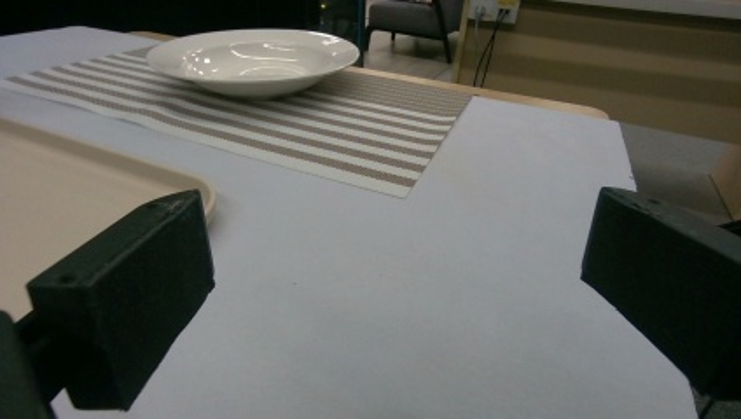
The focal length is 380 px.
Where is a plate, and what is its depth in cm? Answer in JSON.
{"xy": [254, 56], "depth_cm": 45.3}
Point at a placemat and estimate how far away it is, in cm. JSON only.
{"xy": [350, 131], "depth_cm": 31.8}
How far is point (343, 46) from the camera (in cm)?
41.7
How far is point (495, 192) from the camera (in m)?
0.250
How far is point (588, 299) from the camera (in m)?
0.178
